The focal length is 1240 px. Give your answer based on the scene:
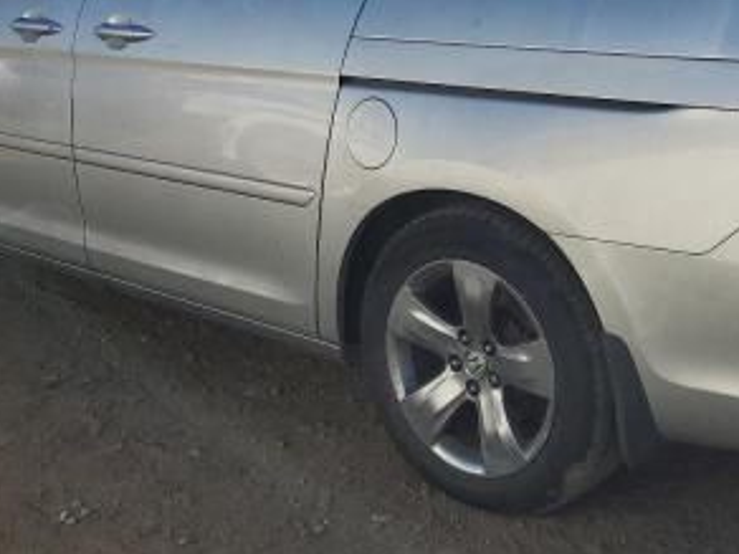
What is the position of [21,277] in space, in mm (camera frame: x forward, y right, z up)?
(5006, -1334, 10)

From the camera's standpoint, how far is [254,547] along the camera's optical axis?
10.3 ft

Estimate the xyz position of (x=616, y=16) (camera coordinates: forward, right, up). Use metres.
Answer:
(2.61, 0.53, 0.56)

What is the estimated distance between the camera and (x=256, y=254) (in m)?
3.44

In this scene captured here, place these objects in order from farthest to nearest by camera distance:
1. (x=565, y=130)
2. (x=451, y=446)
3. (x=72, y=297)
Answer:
1. (x=72, y=297)
2. (x=451, y=446)
3. (x=565, y=130)

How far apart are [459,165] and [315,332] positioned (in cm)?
76

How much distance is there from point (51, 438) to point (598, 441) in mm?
1654

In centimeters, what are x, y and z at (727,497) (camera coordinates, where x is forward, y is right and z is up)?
(324, 94, -58)

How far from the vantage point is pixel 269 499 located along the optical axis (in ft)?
11.0

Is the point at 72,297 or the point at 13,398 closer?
the point at 13,398

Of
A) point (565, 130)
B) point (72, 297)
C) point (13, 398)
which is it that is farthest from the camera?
point (72, 297)

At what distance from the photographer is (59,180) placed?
4.05m

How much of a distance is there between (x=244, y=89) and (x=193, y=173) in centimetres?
32

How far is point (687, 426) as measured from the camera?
2.70 m

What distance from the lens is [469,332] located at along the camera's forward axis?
120 inches

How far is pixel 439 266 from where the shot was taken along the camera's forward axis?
3.06 meters

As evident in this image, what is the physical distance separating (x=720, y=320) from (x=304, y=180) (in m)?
1.19

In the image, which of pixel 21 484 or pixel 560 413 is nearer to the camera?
pixel 560 413

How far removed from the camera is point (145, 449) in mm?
3647

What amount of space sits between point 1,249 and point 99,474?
1267 mm

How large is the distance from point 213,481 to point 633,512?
1.12 metres

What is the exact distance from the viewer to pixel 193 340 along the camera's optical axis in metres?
4.35
